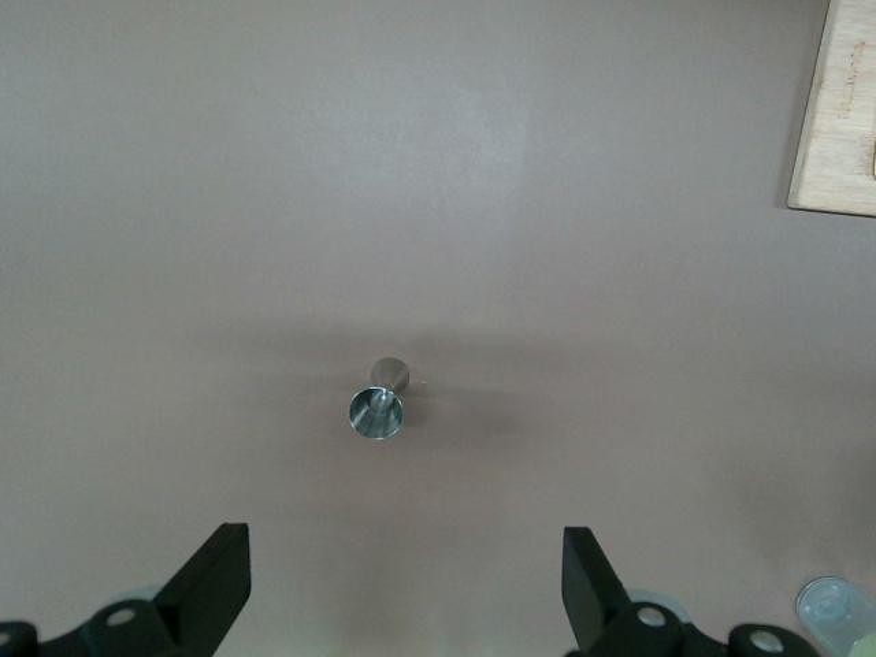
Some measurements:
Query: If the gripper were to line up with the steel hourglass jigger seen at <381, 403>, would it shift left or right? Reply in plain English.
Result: Confirmed: left.
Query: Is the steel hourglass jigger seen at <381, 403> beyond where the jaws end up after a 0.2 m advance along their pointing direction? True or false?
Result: true
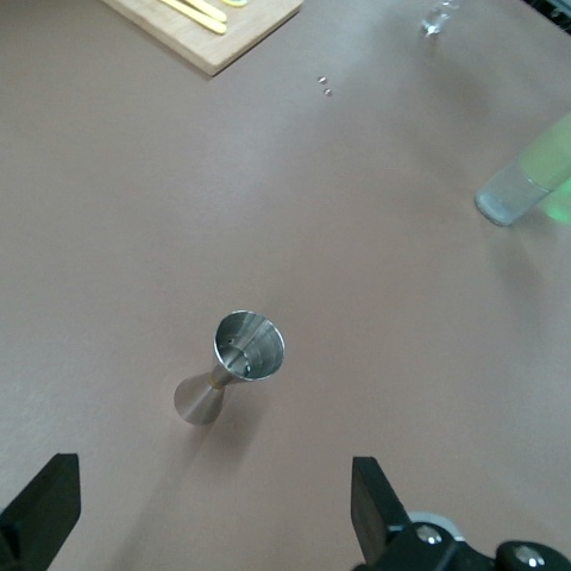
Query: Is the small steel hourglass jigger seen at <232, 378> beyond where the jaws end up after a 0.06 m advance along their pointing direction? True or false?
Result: true
